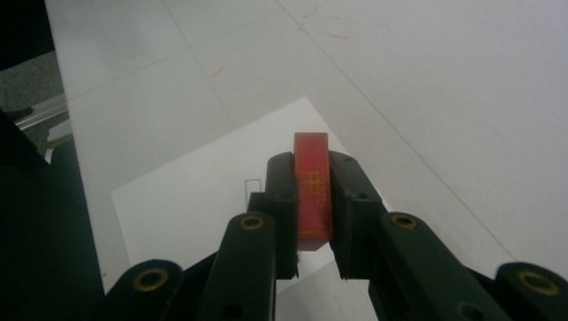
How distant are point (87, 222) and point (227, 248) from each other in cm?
17.7

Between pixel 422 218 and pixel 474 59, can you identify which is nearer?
pixel 422 218

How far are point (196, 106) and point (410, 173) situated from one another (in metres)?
0.156

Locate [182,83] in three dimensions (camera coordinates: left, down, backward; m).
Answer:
(0.079, -0.060, -0.229)

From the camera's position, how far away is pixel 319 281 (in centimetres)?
15.3

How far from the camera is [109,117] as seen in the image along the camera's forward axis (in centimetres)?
21.9

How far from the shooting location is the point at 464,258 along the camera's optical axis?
153mm

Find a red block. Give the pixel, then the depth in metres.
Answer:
(312, 186), 0.092 metres

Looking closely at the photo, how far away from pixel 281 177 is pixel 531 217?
0.514 feet

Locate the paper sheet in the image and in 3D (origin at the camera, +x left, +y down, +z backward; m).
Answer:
[194,194], at (0.056, 0.022, -0.183)

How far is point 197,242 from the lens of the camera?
6.63 inches

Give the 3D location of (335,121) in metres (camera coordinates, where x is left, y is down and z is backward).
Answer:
(-0.036, -0.027, -0.201)

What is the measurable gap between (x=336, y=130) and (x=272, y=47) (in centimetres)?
9.6

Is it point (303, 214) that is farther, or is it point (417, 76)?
point (417, 76)

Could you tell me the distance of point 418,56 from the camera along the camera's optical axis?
22.3 cm

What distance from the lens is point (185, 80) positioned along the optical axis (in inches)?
9.05

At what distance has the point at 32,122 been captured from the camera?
101.1 cm

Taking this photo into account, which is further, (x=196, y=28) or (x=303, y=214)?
(x=196, y=28)

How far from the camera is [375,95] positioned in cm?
20.8
